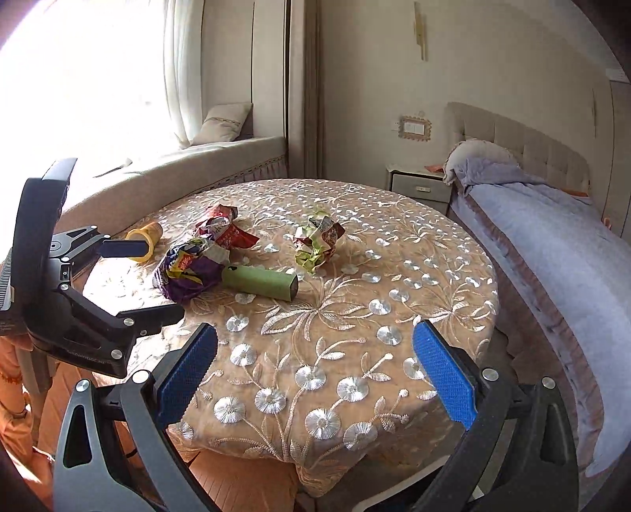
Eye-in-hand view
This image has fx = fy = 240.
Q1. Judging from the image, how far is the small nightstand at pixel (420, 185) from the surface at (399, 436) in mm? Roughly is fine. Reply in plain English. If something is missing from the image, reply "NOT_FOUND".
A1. As the crow flies, the small nightstand at pixel (420, 185) to the surface at (399, 436) is 1614 mm.

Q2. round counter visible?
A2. Yes

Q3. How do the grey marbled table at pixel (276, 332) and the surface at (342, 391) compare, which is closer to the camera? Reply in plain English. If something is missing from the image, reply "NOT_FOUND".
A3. NOT_FOUND

